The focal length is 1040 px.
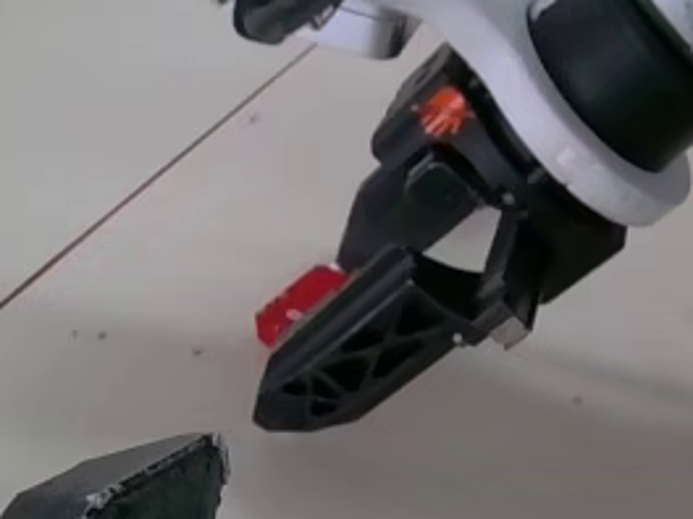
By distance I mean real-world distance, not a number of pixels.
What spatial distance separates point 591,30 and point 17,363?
0.173 meters

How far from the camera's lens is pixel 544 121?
20.9cm

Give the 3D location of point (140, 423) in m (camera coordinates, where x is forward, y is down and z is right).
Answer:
(0.265, 0.042, -0.052)

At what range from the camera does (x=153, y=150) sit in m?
0.371

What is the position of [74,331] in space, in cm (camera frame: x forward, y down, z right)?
(29.4, 2.1, -7.4)

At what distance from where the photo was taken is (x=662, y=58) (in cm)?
20.1

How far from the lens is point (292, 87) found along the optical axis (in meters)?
0.407

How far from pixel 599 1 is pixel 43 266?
0.187m

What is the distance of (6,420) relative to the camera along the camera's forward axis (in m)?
0.268

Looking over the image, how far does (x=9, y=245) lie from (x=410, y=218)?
0.475 ft

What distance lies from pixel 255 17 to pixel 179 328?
11.9cm

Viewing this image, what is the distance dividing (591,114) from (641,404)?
0.315ft

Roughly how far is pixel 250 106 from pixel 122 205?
74 millimetres

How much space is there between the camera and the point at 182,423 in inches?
10.43

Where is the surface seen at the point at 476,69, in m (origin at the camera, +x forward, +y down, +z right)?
(0.213, -0.038, 0.027)

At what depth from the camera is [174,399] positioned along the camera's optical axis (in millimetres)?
272

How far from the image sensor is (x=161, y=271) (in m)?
0.316

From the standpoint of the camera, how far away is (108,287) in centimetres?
31.1
